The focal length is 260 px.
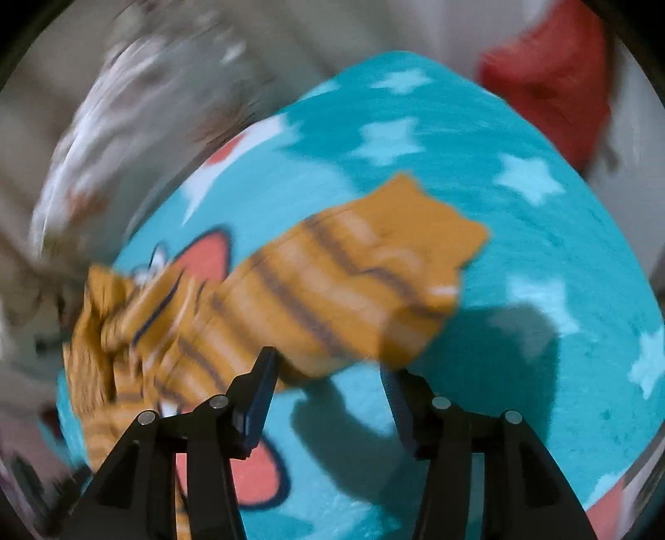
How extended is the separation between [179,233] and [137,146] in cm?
14.5

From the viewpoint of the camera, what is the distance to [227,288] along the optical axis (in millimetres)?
153

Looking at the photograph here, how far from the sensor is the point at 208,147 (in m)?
0.293

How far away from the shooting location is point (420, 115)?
17.6cm

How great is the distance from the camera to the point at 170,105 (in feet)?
0.690

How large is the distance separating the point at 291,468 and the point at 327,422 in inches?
1.75

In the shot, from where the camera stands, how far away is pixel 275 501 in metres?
0.127

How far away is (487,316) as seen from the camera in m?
0.119

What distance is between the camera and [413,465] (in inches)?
4.24

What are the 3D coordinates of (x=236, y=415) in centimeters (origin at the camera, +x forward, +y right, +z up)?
(7.2, -3.0, -4.2)

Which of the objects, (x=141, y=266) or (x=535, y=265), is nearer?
(x=535, y=265)

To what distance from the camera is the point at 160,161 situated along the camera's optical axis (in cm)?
26.6

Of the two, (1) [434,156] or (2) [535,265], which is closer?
(2) [535,265]

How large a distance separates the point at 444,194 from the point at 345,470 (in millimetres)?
182

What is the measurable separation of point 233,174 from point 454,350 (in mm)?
257

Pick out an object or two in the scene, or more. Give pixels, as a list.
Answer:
- red cloth (552, 79)

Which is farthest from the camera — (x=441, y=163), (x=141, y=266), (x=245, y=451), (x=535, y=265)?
(x=141, y=266)

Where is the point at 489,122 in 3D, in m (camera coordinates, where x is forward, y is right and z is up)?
(0.152, 0.137, 0.139)
